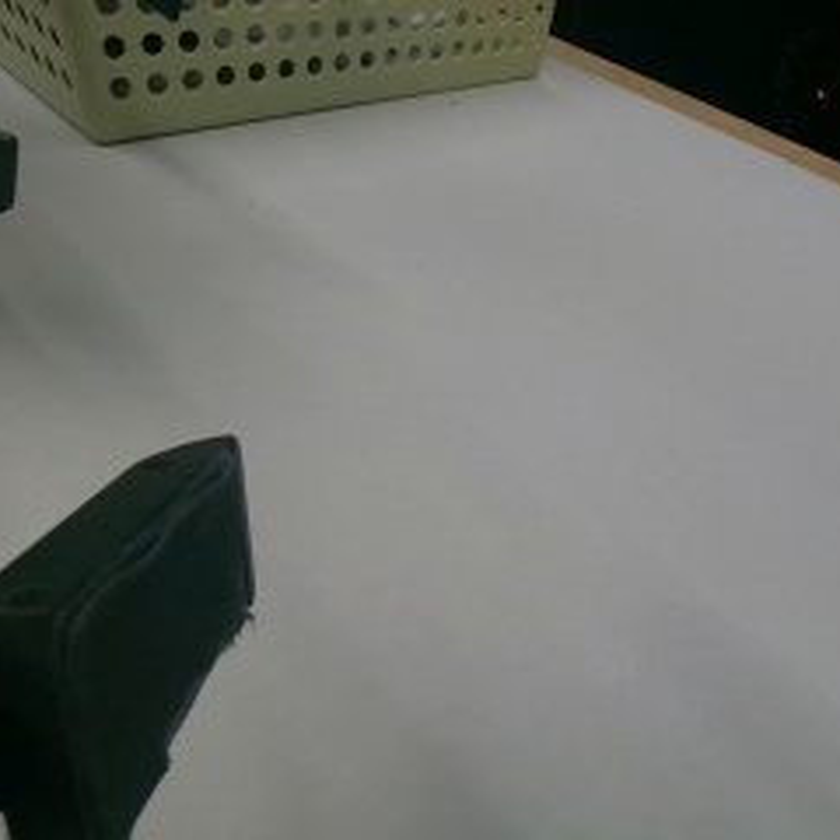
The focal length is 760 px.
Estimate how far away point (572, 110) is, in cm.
43.3
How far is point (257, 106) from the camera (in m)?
0.346
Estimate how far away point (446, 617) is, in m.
0.165
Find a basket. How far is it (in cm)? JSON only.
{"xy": [134, 75], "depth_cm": 30.0}
